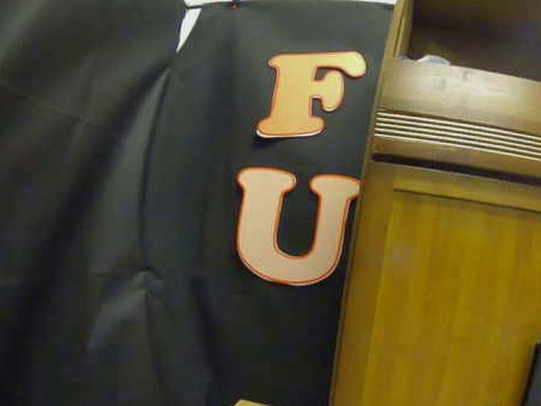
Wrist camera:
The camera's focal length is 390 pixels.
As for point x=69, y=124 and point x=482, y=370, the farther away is point x=69, y=124.
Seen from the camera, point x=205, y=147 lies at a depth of 1.092 meters.
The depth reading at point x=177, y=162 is 1.063 meters.
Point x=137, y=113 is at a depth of 1.003 meters.
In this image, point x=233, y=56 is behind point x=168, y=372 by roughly 0.188 meters.
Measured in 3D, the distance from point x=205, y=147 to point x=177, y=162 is 0.094 meters.
